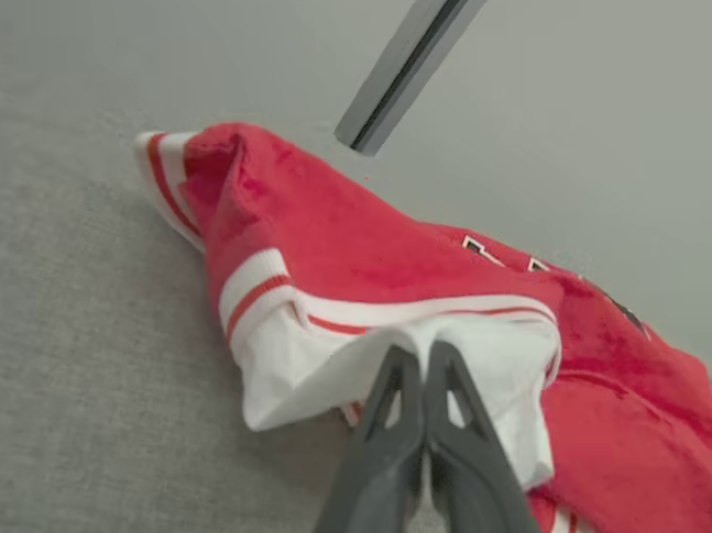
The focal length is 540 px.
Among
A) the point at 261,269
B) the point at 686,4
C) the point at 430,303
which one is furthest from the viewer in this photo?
the point at 686,4

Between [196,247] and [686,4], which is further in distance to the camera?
[686,4]

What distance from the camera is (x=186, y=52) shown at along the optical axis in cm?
34.9

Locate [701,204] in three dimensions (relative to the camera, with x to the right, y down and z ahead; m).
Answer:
(0.555, -0.103, 0.810)

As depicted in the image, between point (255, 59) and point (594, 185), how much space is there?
49.9 centimetres

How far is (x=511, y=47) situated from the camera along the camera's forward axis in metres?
0.669

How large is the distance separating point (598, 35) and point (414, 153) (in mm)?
273

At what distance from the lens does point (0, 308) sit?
0.149 m

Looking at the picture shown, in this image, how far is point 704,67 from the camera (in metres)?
0.681

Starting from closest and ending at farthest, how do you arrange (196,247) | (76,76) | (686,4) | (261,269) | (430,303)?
(261,269)
(430,303)
(196,247)
(76,76)
(686,4)

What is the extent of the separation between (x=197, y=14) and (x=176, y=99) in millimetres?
403

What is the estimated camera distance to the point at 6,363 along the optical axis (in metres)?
0.139

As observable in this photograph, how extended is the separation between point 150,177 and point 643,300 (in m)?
0.951

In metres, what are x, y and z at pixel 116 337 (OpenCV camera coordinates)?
(-0.066, 0.020, 0.160)

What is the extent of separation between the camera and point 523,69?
0.685 metres

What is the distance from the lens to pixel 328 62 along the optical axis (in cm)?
67.5

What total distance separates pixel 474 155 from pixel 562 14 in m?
0.203

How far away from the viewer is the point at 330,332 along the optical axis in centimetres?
15.4

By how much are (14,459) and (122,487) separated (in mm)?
23

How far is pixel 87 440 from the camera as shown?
135 mm

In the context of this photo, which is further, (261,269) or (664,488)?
(664,488)

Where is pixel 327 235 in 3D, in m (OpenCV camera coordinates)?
(-0.009, -0.010, 0.184)

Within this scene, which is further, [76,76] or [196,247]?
[76,76]
